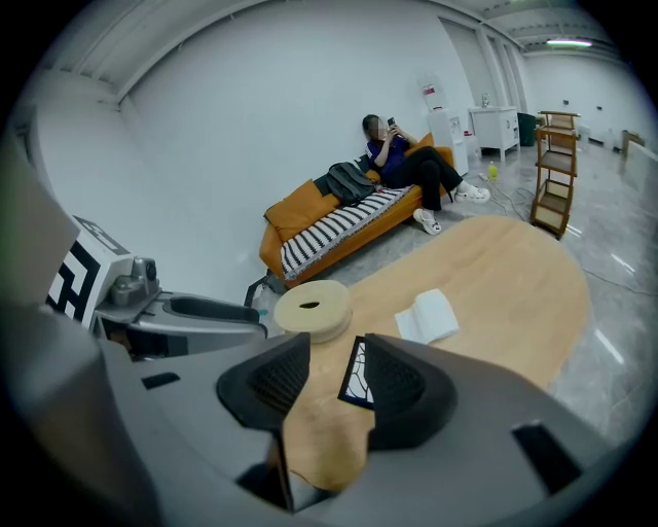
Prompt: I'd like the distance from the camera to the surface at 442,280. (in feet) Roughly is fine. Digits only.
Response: 1

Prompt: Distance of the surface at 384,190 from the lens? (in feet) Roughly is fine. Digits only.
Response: 4

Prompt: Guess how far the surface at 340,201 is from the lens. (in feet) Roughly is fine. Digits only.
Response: 4

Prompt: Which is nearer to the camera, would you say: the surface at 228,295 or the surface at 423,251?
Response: surface at 423,251

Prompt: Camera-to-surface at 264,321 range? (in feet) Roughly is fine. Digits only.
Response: 4

